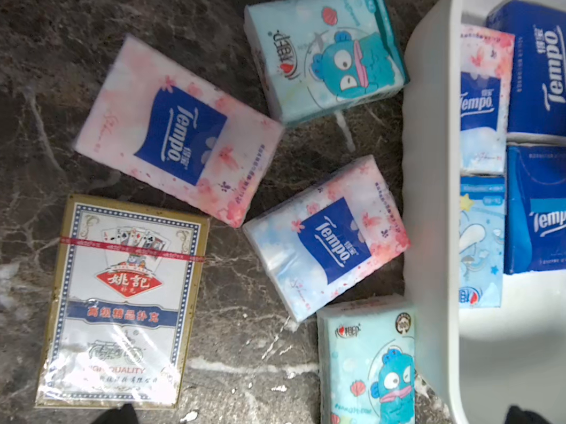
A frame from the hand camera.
(1) In a top-to-bottom list of what's in the photo, would the pink Tempo pack near column 168, row 130 be placed after the teal pack near column 364, row 330?
Solution: no
(2) Reading the picture like a line of English text, which of the pink Tempo pack near column 168, row 130 or the teal pack near column 364, row 330 would you reach last?
Solution: the teal pack
(3) Suppose the picture is reflected across a vertical line. Would the pink Tempo pack near column 168, row 130 then sit to the left or right of the teal pack near column 364, row 330?
Solution: right
